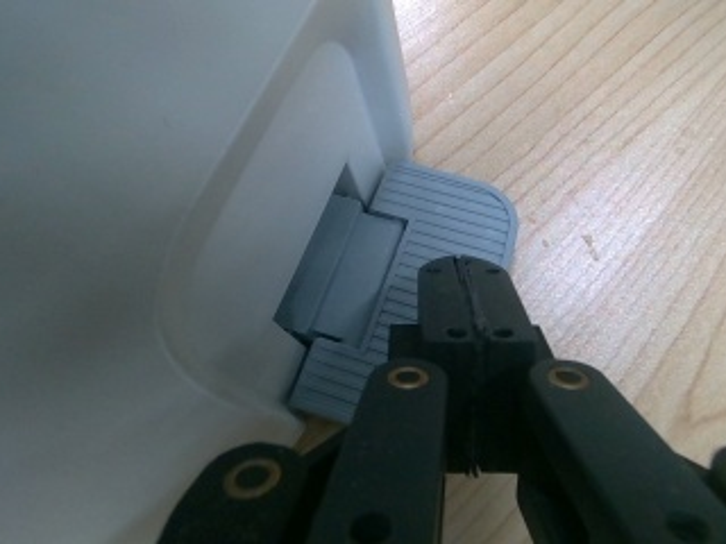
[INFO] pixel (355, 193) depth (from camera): 124 mm
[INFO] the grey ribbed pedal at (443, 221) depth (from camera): 124 mm
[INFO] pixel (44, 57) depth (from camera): 49 mm
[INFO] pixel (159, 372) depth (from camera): 74 mm
